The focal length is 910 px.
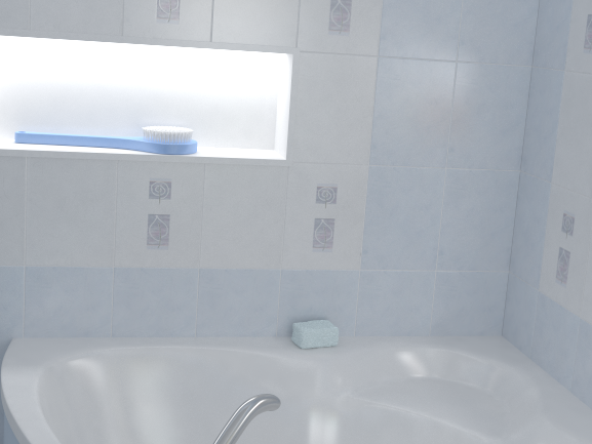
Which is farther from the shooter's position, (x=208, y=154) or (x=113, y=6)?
(x=208, y=154)

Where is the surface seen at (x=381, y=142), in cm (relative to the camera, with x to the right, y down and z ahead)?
(26, -25, 279)

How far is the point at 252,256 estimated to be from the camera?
279cm

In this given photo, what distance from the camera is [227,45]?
8.60 ft

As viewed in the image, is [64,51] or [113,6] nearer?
[113,6]

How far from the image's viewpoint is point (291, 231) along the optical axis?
2793 mm

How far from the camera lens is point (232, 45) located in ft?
8.61

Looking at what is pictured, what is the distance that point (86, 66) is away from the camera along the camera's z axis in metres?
2.74

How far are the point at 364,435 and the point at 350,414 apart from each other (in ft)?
0.23

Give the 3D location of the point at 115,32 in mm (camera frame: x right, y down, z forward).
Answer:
(-511, -537, 2557)

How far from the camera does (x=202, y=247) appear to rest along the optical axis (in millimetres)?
2749

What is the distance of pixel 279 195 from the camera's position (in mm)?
2760

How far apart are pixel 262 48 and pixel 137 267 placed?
746 millimetres

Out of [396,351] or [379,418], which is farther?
[396,351]

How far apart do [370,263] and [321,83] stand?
23.2 inches

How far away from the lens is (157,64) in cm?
279

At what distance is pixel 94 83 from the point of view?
9.06 feet

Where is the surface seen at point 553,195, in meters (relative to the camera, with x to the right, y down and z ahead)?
(0.76, -0.08, 2.69)

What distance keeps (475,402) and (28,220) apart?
1.40 metres

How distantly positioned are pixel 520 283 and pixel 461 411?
503mm

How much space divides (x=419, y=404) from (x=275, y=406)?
32.5 inches
